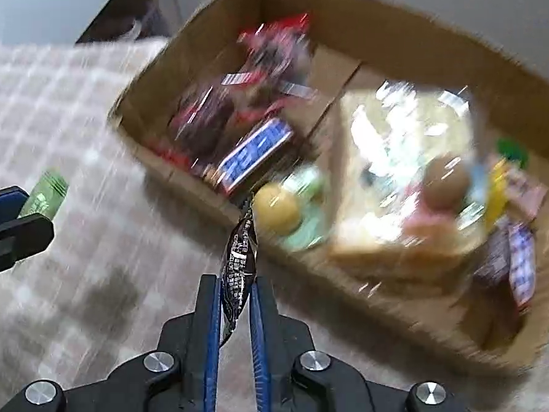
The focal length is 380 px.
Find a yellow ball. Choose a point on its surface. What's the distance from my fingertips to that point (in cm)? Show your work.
Where the fingertips would meet: at (232, 295), depth ≈ 12.9 cm
Yellow ball: at (277, 211), depth ≈ 20.8 cm
Ahead = object depth - fingertip depth = 20.8 - 12.9 = 7.9 cm
Right of the fingertips ≈ 2.5 cm
Down from the fingertips ≈ -2.5 cm
Total distance = sqrt(ahead^2 + right^2 + down^2) = sqrt(7.9^2 + 2.5^2 + (-2.5)^2) = 8.7 cm
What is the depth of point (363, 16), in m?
0.227
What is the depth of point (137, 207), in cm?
24.9
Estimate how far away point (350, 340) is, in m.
0.186
